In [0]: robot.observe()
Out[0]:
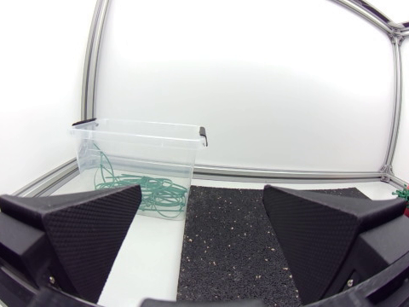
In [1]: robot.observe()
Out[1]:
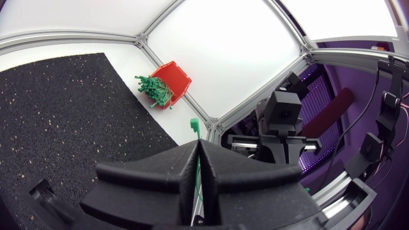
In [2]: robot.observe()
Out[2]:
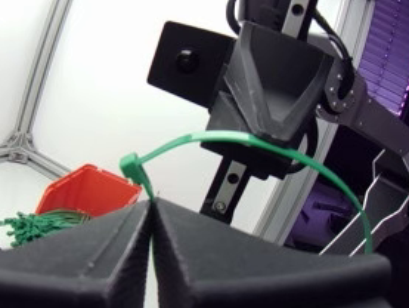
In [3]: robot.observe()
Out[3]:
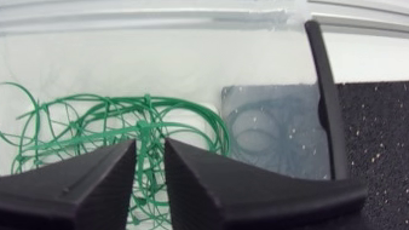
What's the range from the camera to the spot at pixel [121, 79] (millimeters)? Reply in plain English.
Judging by eye, the spot at pixel [121, 79] is 307 mm from the camera.
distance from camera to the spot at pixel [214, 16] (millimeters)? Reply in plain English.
The camera sees the spot at pixel [214, 16] at a depth of 321 mm.
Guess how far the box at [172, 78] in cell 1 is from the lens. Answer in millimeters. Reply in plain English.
Looking through the camera, the box at [172, 78] in cell 1 is about 710 mm away.
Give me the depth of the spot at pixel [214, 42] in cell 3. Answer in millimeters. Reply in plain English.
The distance from the camera to the spot at pixel [214, 42] in cell 3 is 339 mm.
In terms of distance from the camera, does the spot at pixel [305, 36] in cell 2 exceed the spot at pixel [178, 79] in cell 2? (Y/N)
N
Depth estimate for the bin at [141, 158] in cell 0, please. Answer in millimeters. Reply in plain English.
The estimated depth of the bin at [141, 158] in cell 0 from the camera is 334 mm.
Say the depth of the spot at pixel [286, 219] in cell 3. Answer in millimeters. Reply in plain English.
The range from the camera to the spot at pixel [286, 219] in cell 3 is 44 mm.
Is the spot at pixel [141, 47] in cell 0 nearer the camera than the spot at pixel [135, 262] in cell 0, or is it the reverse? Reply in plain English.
Between the spot at pixel [141, 47] in cell 0 and the spot at pixel [135, 262] in cell 0, the one more in the foreground is the spot at pixel [135, 262] in cell 0.
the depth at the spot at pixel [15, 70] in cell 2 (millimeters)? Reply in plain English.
Along the camera's viewing axis, the spot at pixel [15, 70] in cell 2 is 766 mm out.
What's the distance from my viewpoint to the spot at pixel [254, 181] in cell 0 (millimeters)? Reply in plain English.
From where the picture was taken, the spot at pixel [254, 181] in cell 0 is about 620 mm away.
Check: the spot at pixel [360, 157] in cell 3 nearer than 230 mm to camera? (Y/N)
N
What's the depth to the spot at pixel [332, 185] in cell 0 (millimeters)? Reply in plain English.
The image puts the spot at pixel [332, 185] in cell 0 at a depth of 615 mm.
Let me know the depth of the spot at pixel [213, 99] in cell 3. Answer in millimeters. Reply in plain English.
The spot at pixel [213, 99] in cell 3 sits 311 mm from the camera.
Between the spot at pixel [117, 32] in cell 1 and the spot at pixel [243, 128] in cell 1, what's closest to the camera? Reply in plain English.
From the camera's viewpoint, the closer of the spot at pixel [117, 32] in cell 1 and the spot at pixel [243, 128] in cell 1 is the spot at pixel [117, 32] in cell 1.
